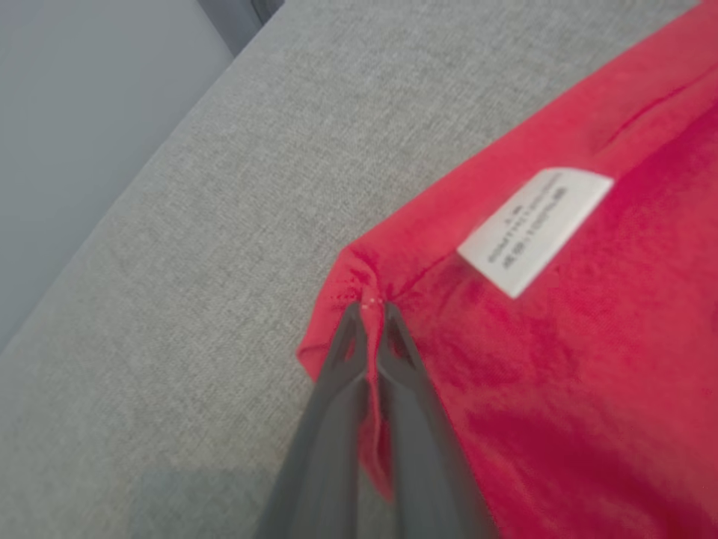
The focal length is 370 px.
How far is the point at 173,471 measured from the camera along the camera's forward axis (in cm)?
10.1

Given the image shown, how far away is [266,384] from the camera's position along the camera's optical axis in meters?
0.103

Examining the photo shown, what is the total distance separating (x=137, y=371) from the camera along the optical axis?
4.46 inches

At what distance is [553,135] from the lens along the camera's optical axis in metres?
0.103

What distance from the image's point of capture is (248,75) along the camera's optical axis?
147mm

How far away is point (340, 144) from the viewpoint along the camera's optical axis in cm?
12.4

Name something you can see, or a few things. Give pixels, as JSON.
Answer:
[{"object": "white care label", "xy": [532, 228]}]

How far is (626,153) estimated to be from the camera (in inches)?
3.68

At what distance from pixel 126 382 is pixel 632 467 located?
0.453ft

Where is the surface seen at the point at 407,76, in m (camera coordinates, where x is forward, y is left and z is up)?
(0.128, -0.017, 0.066)

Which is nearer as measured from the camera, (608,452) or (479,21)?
(608,452)

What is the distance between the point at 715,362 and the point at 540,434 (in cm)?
4.4

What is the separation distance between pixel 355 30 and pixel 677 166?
117 millimetres

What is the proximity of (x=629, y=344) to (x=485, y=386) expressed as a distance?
0.036m

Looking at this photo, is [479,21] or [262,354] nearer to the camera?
[262,354]

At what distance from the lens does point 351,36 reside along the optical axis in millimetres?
140

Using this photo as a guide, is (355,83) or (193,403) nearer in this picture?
(193,403)

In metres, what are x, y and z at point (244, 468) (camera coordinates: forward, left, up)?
(0.097, 0.031, -0.053)
